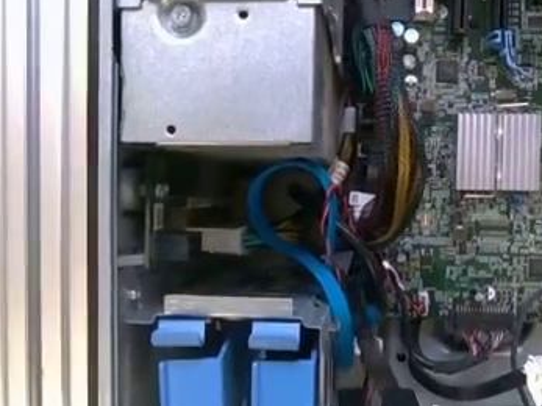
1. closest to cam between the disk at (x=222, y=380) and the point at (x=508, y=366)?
disk at (x=222, y=380)
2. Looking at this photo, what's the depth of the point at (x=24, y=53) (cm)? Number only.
38.6
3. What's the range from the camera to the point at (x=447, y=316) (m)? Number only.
0.326
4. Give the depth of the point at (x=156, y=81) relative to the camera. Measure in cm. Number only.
20.1
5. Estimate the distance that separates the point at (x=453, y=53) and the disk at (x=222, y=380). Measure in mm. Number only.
214
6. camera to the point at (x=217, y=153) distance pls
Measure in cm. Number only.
23.1
